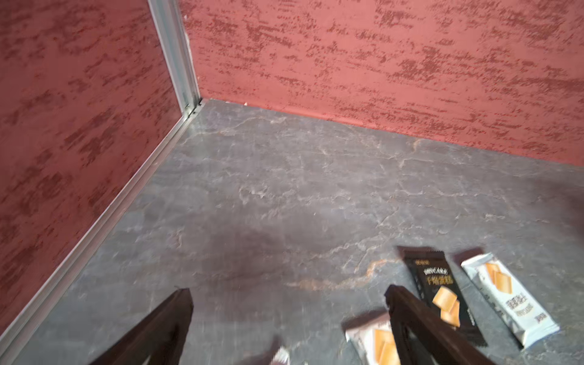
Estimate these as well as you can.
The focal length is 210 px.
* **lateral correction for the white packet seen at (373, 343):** Right
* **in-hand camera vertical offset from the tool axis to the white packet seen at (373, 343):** 12cm down
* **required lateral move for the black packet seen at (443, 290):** Right
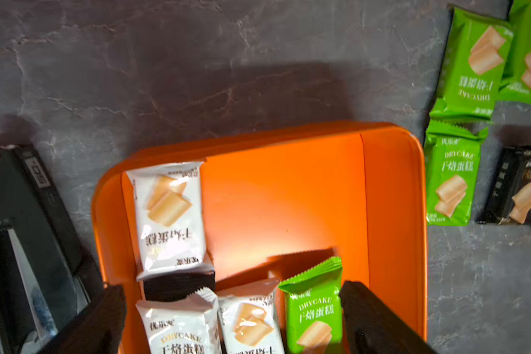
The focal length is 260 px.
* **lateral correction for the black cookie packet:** Left
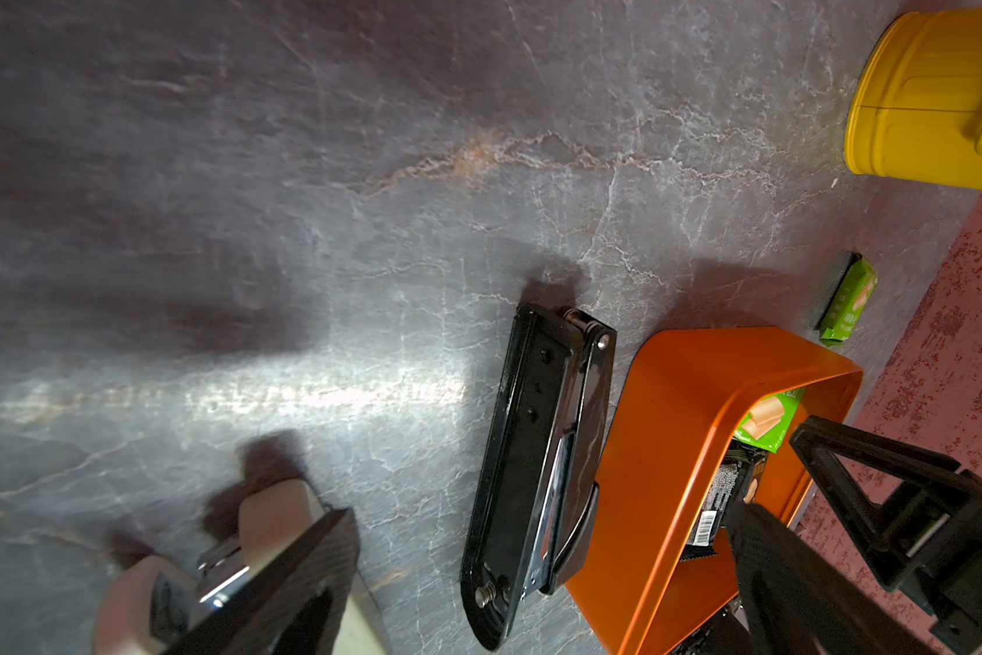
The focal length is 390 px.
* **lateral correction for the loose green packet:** Right
